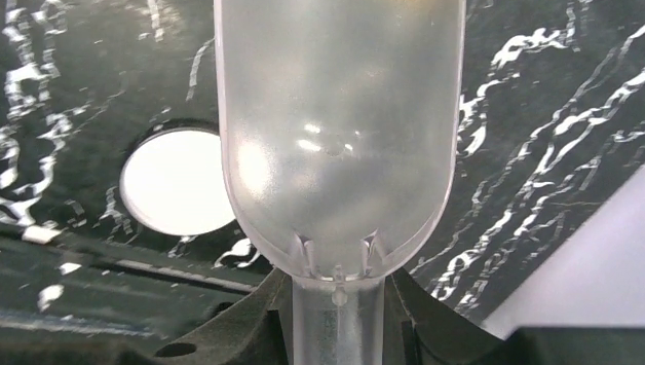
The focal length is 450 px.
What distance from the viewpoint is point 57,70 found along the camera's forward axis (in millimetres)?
257

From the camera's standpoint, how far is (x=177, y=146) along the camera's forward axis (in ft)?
0.972

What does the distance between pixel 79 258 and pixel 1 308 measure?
7.3 centimetres

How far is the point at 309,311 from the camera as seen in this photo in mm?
110

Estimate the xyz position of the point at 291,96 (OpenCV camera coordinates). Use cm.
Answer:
(-0.7, -2.0, 10.7)

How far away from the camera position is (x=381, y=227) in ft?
0.365

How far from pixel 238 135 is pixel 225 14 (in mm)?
28

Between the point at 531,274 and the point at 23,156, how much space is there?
1.672 feet

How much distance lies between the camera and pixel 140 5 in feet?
0.816

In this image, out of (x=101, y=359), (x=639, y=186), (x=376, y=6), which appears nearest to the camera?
(x=101, y=359)

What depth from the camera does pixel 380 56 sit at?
10.7 centimetres

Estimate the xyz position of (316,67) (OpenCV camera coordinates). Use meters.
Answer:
(-0.001, -0.027, 0.106)

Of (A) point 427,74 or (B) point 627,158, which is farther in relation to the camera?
(B) point 627,158

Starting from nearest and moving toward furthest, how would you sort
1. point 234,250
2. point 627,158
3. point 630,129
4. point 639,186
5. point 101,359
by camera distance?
point 101,359, point 234,250, point 630,129, point 627,158, point 639,186

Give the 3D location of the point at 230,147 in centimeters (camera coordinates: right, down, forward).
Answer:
(-2.2, -0.8, 11.1)

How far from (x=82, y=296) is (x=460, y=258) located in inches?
13.84

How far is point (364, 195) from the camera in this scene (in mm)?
109

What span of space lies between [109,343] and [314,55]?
8.5 cm

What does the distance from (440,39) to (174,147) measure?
8.88 inches

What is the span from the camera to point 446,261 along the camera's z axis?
0.455m

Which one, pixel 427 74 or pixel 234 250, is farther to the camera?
pixel 234 250

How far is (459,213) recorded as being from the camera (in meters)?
0.415

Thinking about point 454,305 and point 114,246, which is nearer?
point 114,246
